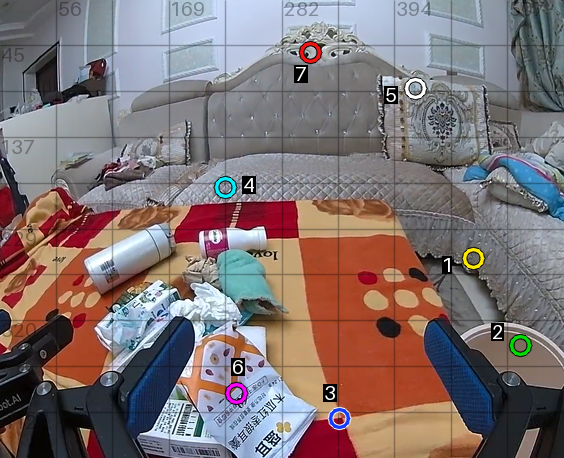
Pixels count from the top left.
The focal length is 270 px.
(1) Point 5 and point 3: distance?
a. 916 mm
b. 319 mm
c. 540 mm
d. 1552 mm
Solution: d.
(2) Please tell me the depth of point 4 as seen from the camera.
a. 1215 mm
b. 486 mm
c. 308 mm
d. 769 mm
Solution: a.
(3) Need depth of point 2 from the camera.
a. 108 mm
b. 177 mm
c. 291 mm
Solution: c.
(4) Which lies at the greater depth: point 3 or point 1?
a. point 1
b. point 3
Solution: a.
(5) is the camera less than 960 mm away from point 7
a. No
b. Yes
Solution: a.
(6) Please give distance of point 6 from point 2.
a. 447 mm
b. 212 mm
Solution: a.
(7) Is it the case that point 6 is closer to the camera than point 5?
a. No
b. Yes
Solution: b.
